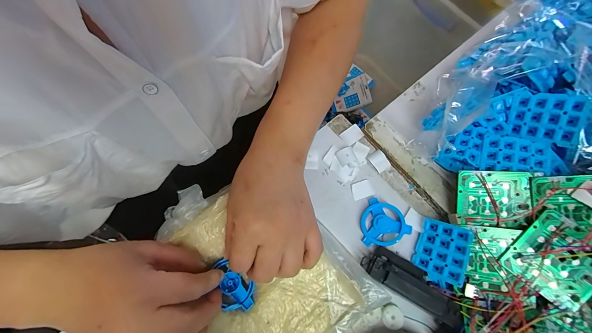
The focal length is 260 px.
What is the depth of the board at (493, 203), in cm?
27.7
